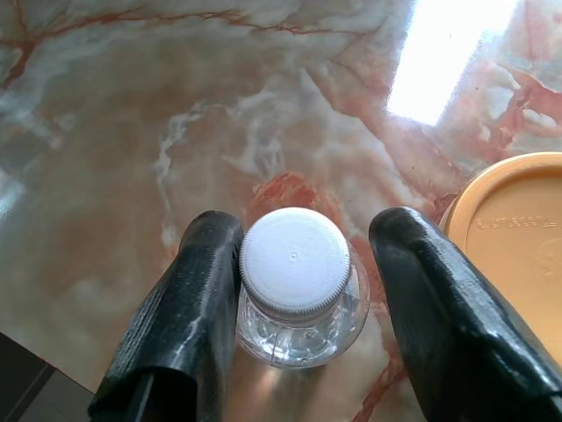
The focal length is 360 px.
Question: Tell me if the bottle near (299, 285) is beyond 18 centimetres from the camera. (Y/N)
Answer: N.

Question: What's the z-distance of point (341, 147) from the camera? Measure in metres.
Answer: Around 0.260 metres.

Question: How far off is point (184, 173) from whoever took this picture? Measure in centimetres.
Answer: Around 25.9 centimetres.

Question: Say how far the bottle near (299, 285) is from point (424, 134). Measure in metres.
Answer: Around 0.215 metres.

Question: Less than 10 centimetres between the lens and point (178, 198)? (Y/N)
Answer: N.

